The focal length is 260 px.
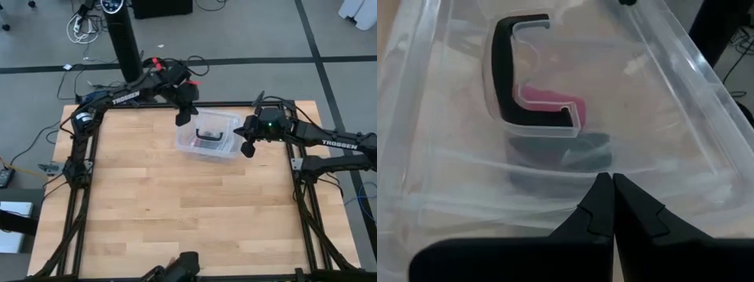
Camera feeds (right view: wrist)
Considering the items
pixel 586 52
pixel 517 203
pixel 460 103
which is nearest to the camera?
pixel 517 203

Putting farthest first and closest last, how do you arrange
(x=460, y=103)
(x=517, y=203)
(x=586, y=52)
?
(x=586, y=52), (x=460, y=103), (x=517, y=203)

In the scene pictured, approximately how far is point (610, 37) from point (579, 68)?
96 mm

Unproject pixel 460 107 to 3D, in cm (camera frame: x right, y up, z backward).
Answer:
(-12.9, 4.1, -32.6)

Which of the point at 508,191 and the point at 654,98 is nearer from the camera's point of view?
the point at 508,191

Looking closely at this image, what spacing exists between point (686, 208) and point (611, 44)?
0.275 m

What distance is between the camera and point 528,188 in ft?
0.874

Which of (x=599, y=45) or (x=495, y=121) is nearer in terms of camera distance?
(x=495, y=121)

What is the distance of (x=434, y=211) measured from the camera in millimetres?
252

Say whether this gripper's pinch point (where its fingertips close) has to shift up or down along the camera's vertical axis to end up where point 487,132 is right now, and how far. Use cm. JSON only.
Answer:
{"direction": "up", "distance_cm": 2.9}

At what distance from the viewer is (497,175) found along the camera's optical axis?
0.274m

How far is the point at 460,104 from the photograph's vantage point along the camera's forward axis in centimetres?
32.9

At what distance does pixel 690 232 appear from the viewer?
0.188 ft

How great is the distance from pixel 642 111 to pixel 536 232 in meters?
0.205

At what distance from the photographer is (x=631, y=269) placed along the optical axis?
73 millimetres

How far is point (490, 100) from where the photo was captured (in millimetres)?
332

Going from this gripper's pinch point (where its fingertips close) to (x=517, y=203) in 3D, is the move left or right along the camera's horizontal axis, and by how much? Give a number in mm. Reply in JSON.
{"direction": "left", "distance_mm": 68}

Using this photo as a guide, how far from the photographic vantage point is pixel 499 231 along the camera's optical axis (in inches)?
9.59

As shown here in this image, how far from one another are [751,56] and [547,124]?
2.077m

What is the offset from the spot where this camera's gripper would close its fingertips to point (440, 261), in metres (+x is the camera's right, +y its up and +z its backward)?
(-0.038, 0.002, 0.071)

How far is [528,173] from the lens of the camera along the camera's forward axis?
0.275m

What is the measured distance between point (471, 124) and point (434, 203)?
9.8cm

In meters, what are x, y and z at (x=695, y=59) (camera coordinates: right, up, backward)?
(0.196, 0.124, -0.367)

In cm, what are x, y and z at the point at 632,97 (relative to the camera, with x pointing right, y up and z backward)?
(9.4, 6.1, -34.8)

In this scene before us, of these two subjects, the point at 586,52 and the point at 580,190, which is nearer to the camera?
the point at 580,190

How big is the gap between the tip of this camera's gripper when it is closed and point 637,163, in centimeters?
19.3
